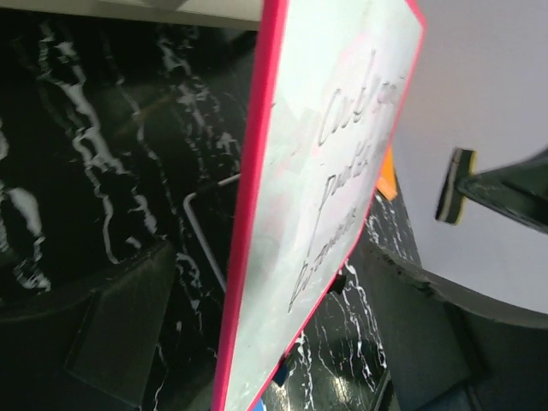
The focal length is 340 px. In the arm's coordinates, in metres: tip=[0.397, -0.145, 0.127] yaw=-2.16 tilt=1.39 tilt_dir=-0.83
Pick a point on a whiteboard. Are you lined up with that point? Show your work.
Whiteboard: pixel (311, 166)
Spot straight below the gripper: (270, 252)
Error right in the picture ≈ 0.011 m
Error up in the picture ≈ 0.043 m
Picture right, in the arm's axes = (cos(yaw), sin(yaw)) = (cos(-2.16), sin(-2.16)) = (-0.556, -0.831)
Picture up, in the arm's axes = (-sin(yaw), cos(yaw)) = (0.831, -0.556)
Move = error right · picture right + error up · picture up = 0.011 · (-0.556, -0.831) + 0.043 · (0.831, -0.556) = (0.030, -0.033) m
New position = tip + move = (0.397, -0.145) + (0.030, -0.033) = (0.427, -0.178) m
Distance to move = √(0.030² + (-0.033)²) = 0.045 m
Lined up (within 0.02 m)? 0.045 ≥ 0.02, so no
